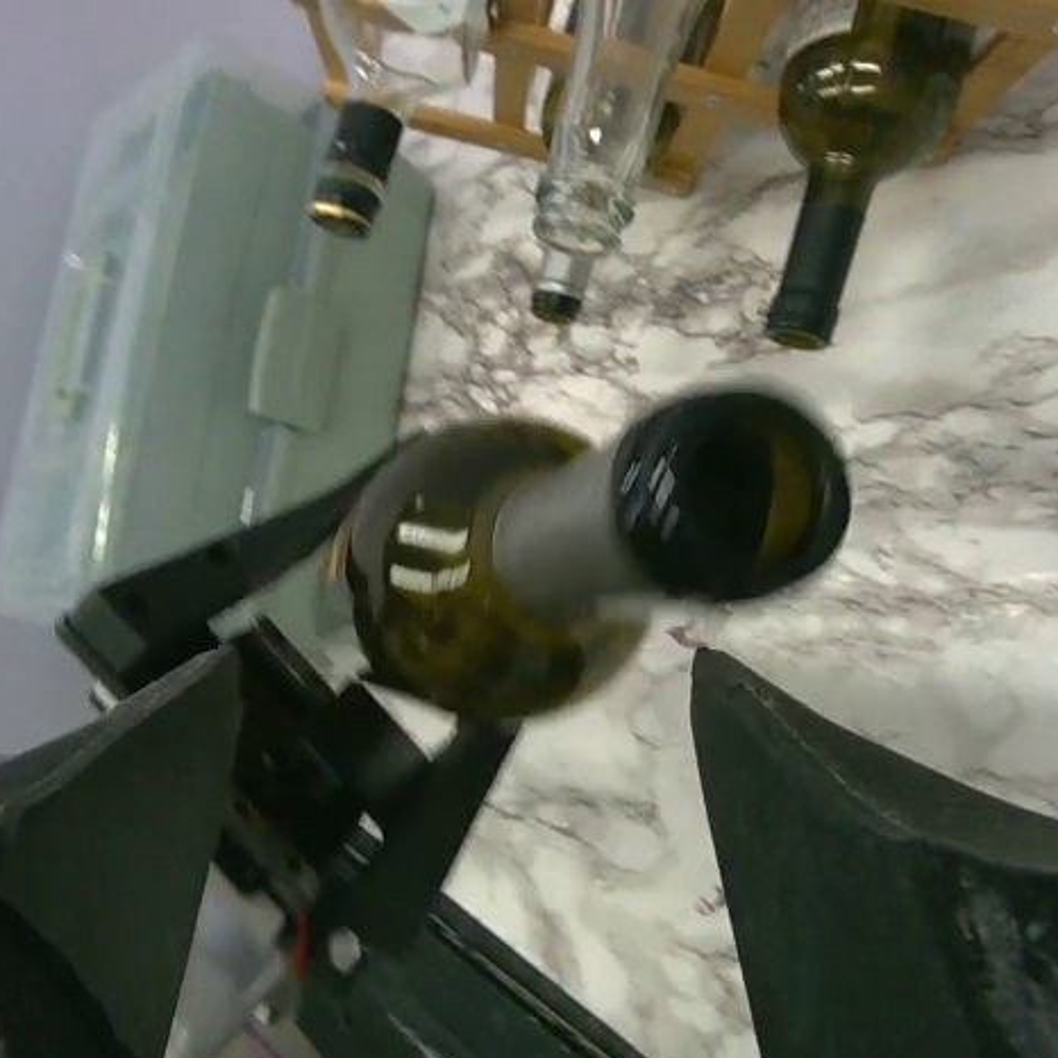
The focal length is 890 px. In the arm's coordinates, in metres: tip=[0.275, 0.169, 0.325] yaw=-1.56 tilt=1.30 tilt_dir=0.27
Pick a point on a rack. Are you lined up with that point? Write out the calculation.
Rack: at (716, 91)
Where the gripper would land if lowered straight down: (1005, 771)
Error right in the picture ≈ -0.043 m
Error up in the picture ≈ 0.315 m
Picture right, in the arm's axes = (cos(yaw), sin(yaw)) = (cos(-1.56), sin(-1.56)) = (0.011, -1.000)
Picture up, in the arm's axes = (-sin(yaw), cos(yaw)) = (1.000, 0.011)
Move = error right * picture right + error up * picture up = -0.043 * (0.011, -1.000) + 0.315 * (1.000, 0.011) = (0.315, 0.046) m
Goal = tip + move = (0.275, 0.169) + (0.315, 0.046) = (0.590, 0.215) m
Distance to move = sqrt(0.315^2 + 0.046^2) = 0.318 m
Lined up (within 0.02 m)? 0.318 >= 0.02, so no
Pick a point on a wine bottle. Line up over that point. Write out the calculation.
Wine bottle: at (389, 73)
Where the gripper would land if lowered straight down: (1005, 771)
Error right in the picture ≈ -0.126 m
Error up in the picture ≈ 0.286 m
Picture right, in the arm's axes = (cos(yaw), sin(yaw)) = (cos(-1.56), sin(-1.56)) = (0.011, -1.000)
Picture up, in the arm's axes = (-sin(yaw), cos(yaw)) = (1.000, 0.011)
Move = error right * picture right + error up * picture up = -0.126 * (0.011, -1.000) + 0.286 * (1.000, 0.011) = (0.285, 0.129) m
Goal = tip + move = (0.275, 0.169) + (0.285, 0.129) = (0.560, 0.298) m
Distance to move = sqrt(0.285^2 + 0.129^2) = 0.313 m
Lined up before the move (within 0.02 m)? 0.313 >= 0.02, so no
